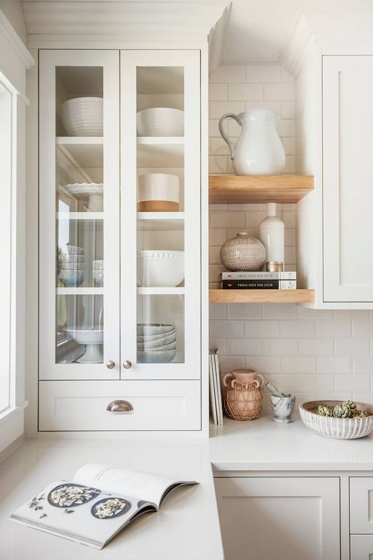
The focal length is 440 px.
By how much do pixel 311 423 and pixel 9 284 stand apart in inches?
48.8

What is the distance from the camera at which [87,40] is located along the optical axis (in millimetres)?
1678

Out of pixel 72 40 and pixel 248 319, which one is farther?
pixel 248 319

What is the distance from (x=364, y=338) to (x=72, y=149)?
1514 mm

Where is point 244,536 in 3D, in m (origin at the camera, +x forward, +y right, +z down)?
(1.46, 0.19, 0.85)

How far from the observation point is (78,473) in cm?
129

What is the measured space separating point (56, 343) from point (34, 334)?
0.09m

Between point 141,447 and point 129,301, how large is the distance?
0.53 meters

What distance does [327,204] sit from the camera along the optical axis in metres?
1.70

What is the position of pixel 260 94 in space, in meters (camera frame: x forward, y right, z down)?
(2.04, 0.34, -0.86)

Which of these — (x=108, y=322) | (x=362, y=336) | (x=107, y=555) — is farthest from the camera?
(x=362, y=336)

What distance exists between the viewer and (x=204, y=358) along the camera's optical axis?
1.68 metres

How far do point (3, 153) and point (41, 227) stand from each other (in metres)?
0.29

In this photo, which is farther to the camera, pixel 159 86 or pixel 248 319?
pixel 248 319

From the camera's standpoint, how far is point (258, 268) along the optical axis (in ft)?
6.09

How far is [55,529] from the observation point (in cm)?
103

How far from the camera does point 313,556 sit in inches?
57.8

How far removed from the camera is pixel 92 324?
167 centimetres

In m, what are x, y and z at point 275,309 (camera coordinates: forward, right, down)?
(2.03, 0.41, 0.14)

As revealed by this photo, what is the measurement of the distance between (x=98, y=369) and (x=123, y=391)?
126 mm

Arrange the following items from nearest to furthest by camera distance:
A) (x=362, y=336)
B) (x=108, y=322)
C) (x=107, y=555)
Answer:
(x=107, y=555) < (x=108, y=322) < (x=362, y=336)

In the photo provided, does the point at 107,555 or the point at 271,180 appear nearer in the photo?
the point at 107,555

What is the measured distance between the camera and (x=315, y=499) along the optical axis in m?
1.48
